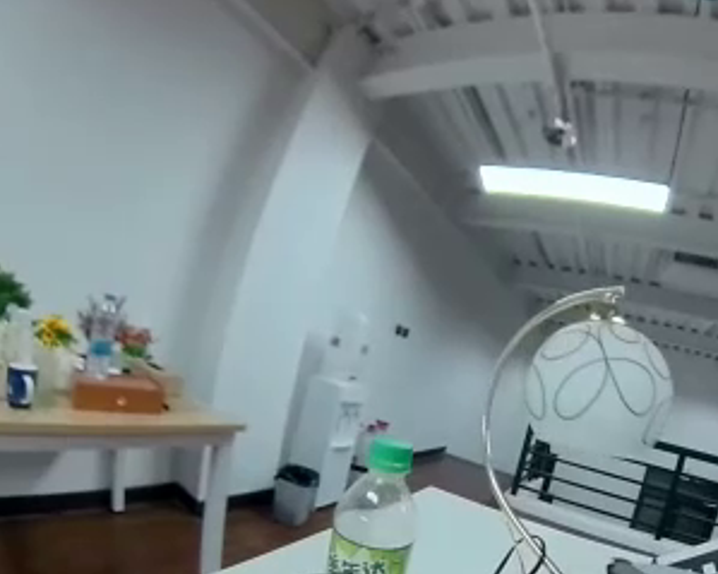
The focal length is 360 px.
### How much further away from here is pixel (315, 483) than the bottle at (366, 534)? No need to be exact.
Looks like 1.9 m.

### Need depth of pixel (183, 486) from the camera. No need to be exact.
Roughly 1.9 m.

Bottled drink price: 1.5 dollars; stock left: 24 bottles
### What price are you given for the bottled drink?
The bottled drink is priced at 1.5 dollars.

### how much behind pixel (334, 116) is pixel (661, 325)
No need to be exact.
Just about 2.0 m.

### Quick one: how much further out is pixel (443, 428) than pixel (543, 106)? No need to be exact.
Estimated 2.3 m.

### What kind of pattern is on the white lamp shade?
It has dark, curving lines that form looping petal shapes.

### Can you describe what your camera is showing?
I see an indoor room with a green-capped bottle and a curved-stem lamp nearby, a wooden table with flowers on the left, and a white water dispenser by the wall in the background.

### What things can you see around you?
Bottles, a lamp, tables, flowers, a mug, a wooden box, a water dispenser and a trash bin.

